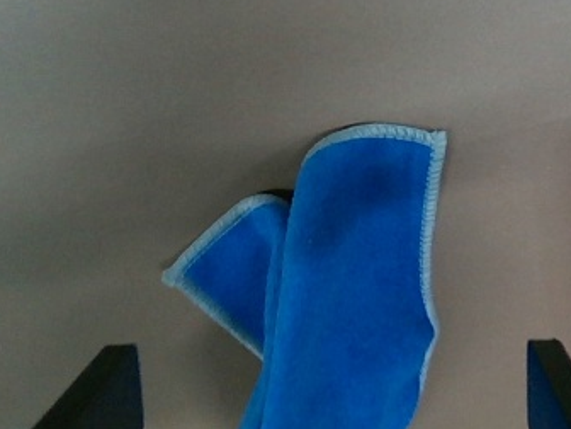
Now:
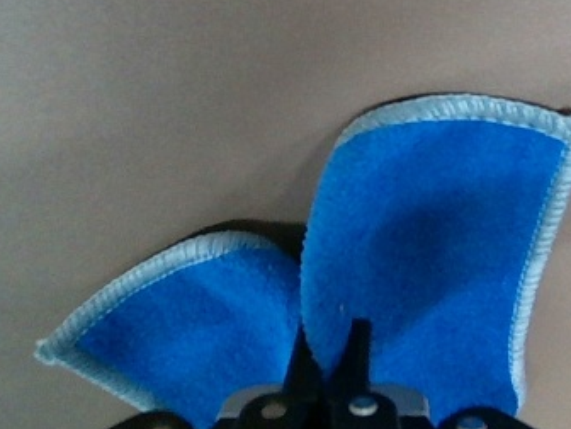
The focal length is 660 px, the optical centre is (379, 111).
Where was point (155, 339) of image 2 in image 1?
[233, 276]
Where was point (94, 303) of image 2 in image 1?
[195, 246]
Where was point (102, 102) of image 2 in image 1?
[230, 125]
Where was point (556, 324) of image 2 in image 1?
[479, 291]
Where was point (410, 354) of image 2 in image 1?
[389, 287]
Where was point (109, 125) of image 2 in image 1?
[231, 138]
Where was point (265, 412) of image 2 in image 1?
on the gripper
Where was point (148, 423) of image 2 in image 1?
on the gripper
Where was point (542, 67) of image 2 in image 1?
[470, 123]
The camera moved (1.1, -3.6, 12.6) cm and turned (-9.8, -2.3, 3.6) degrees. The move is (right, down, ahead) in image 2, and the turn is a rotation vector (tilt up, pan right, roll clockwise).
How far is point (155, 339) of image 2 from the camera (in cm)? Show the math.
Same point in image 1: (233, 276)
Lens distortion: small
With the camera's turn undone = (233, 276) rotated by (9.8, 2.3, -3.6) degrees = (271, 167)
Shift in y = 167 - 339 = -172 px
Pixels from centre = 167 - 111 = 56 px
Depth = (focal length * move down - pixels from centre * move ahead) / shift = (660 * (-3.6) - 56 * 12.6) / (-172) = (-2376 - 705.6) / (-172) = -3081.6 / (-172) = 17.9 cm
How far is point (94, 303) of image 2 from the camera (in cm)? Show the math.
Same point in image 1: (195, 246)
Lens distortion: small
With the camera's turn undone = (195, 246) rotated by (9.8, 2.3, -3.6) degrees = (232, 141)
Shift in y = 141 - 303 = -162 px
Pixels from centre = 141 - 111 = 30 px
Depth = (focal length * move down - pixels from centre * move ahead) / shift = (660 * (-3.6) - 30 * 12.6) / (-162) = (-2376 - 378) / (-162) = -2754 / (-162) = 17.0 cm
